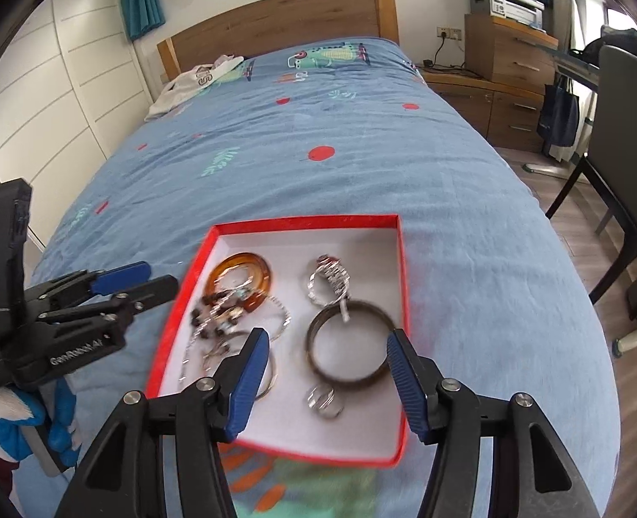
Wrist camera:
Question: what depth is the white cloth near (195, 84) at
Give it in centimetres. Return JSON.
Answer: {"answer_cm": 103.7}

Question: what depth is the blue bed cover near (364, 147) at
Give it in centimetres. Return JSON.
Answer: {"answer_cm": 39.2}

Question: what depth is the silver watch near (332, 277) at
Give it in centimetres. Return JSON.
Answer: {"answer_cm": 23.6}

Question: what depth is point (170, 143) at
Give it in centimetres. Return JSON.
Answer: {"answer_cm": 62.8}

